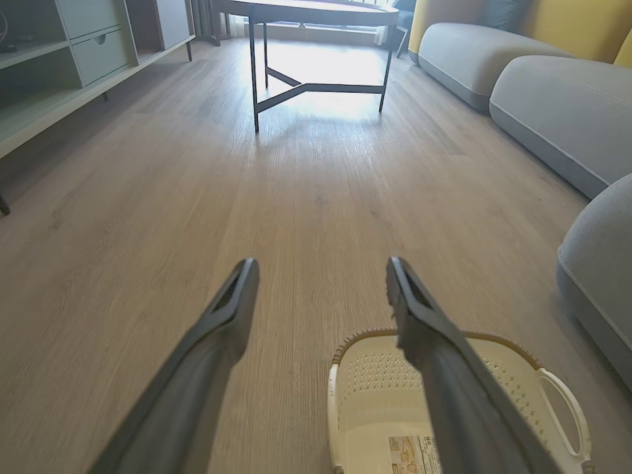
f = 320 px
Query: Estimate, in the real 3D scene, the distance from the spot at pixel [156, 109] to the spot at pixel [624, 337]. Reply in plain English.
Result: ~6 feet
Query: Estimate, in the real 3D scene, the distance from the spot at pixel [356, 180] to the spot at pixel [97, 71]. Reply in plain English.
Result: ~4 feet
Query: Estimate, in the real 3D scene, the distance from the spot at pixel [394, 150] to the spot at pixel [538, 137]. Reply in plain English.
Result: ~2 feet
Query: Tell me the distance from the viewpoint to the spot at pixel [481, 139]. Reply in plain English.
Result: 5 feet or so.
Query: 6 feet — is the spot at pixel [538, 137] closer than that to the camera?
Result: yes
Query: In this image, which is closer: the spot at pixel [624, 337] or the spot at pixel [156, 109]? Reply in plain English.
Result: Going with the spot at pixel [624, 337].
